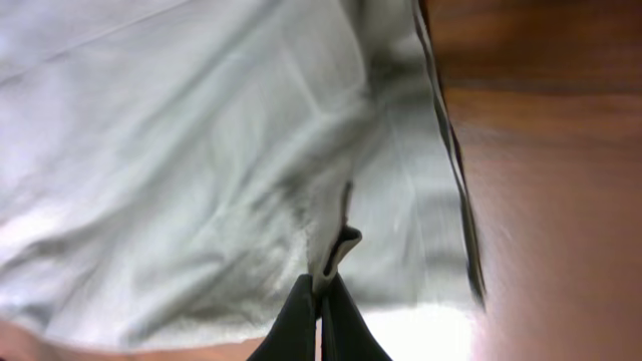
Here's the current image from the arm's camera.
Camera-to-pixel x=302, y=168 range? I need it in mm. Roughly is fine. 176 mm
Is pixel x=630, y=177 further back in the scene than pixel x=245, y=66? no
In three-dimensional space, how far apart are pixel x=574, y=337 and pixel x=245, y=66? I need it in mm. Roughly is fine. 206 mm
Find how much deeper pixel x=432, y=94 is than pixel x=327, y=318 in this image. I need it in mm. Roughly is fine. 72 mm
